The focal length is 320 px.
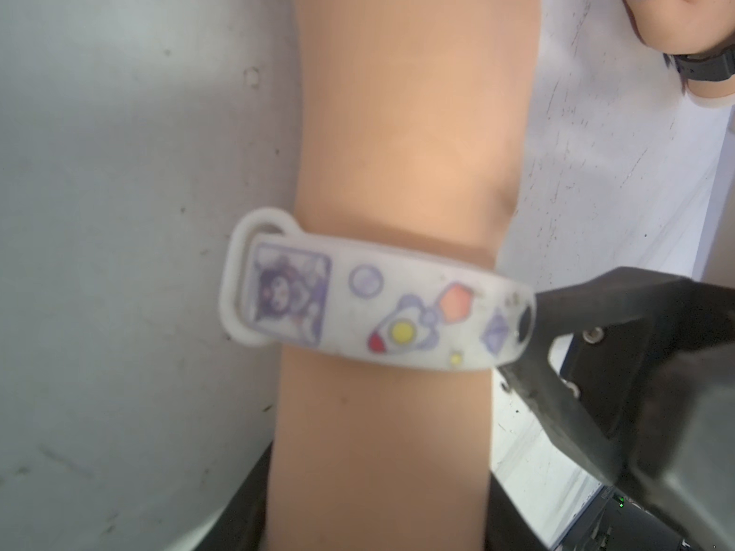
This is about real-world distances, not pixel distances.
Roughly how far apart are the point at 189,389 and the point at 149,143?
2.08 inches

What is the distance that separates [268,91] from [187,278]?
0.146ft

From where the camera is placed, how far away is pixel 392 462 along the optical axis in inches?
1.94

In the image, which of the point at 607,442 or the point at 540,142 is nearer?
the point at 607,442

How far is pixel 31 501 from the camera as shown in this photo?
0.066 m

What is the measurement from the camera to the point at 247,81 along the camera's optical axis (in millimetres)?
71

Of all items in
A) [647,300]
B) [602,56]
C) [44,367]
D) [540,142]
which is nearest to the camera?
[44,367]

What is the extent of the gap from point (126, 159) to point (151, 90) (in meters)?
0.014

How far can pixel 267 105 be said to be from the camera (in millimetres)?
75

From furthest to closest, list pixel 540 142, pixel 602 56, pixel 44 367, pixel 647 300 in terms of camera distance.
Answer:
pixel 602 56 > pixel 540 142 > pixel 647 300 > pixel 44 367

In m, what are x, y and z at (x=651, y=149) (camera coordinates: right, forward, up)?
(0.228, 0.248, 0.095)

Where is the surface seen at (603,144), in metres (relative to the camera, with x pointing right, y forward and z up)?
(0.146, 0.192, 0.076)

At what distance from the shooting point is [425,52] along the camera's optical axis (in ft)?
0.162

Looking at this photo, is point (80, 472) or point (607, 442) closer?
point (80, 472)

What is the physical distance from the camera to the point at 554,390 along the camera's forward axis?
0.264ft

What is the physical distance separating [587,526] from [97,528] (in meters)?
0.428

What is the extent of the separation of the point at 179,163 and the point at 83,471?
6.5cm

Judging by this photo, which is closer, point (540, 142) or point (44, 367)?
point (44, 367)

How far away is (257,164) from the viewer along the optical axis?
0.249 feet

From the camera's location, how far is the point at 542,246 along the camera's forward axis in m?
0.169

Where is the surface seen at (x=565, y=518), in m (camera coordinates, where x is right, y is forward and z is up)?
(0.185, 0.296, -0.212)

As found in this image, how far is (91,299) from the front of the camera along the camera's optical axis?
64mm
